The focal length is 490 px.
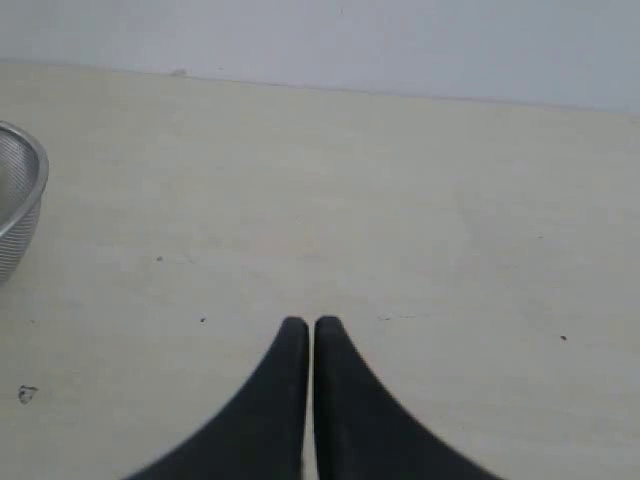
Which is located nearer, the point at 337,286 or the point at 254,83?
the point at 337,286

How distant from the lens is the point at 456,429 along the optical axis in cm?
26.8

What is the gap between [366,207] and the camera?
17.08 inches

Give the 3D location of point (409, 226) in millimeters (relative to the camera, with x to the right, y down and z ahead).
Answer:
(77, 7, 414)

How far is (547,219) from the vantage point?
43.1 centimetres

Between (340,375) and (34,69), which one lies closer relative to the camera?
(340,375)

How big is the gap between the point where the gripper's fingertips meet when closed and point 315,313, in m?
0.211

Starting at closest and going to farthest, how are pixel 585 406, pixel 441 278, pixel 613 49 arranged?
pixel 585 406, pixel 441 278, pixel 613 49

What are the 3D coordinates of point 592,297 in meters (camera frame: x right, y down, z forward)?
(0.196, 0.057, 0.355)

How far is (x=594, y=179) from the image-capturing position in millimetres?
492

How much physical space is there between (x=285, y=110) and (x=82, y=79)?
0.883 feet

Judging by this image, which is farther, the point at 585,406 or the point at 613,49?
the point at 613,49

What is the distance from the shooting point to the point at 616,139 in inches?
22.39

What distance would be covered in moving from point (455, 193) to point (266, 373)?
1.301 feet

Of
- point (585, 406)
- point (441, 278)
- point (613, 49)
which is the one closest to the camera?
point (585, 406)

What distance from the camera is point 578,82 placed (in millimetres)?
620

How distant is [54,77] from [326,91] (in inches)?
13.63

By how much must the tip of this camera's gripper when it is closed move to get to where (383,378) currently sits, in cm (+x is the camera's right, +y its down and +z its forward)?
(3.9, 6.3, 17.1)

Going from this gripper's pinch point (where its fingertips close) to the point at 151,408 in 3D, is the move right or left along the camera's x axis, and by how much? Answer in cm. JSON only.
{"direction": "left", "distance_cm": 9.0}

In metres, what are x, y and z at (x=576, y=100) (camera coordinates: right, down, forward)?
(0.329, -0.150, 0.635)

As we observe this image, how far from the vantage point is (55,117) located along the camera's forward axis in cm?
54.2

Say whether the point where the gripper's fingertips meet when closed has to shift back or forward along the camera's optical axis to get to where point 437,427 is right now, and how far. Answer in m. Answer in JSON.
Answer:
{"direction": "forward", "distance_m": 0.149}

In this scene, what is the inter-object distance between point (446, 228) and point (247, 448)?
36.7 cm

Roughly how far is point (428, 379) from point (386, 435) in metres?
0.237

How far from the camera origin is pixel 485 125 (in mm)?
585

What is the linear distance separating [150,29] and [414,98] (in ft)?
1.130

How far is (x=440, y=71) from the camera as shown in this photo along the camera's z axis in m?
0.626
